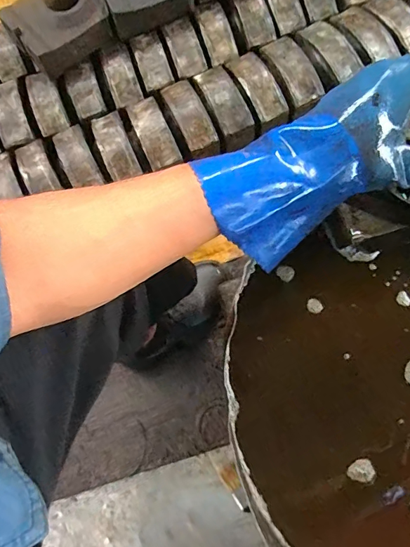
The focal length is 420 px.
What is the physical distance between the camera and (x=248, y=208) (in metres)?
0.32

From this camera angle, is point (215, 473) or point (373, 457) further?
point (215, 473)

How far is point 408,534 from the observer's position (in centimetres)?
62.4

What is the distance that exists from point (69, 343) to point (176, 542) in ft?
1.96

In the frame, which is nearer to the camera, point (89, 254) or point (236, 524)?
point (89, 254)

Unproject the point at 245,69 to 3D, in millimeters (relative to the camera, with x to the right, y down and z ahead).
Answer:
(81, -415, 832)

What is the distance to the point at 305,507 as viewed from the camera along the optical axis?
70.9 centimetres

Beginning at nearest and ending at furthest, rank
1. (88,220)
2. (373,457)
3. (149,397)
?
(88,220) < (373,457) < (149,397)

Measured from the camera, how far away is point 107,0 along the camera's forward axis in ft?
2.66

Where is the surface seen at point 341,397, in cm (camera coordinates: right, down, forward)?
(23.5, 21.2, 75.2)

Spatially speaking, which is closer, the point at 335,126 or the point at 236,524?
the point at 335,126

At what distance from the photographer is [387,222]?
497mm

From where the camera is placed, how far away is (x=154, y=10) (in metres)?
0.84

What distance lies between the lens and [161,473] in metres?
0.83

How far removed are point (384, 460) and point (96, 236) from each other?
618 mm

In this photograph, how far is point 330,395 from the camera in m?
0.76

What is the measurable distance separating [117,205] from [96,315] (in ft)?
0.45

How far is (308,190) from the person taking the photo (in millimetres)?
322

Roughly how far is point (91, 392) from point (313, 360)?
472 mm

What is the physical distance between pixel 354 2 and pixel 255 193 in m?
0.81

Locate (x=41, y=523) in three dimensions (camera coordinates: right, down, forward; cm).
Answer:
(-9.8, 14.8, 25.9)

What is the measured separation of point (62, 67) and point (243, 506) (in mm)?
913

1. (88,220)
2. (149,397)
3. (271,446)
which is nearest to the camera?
(88,220)
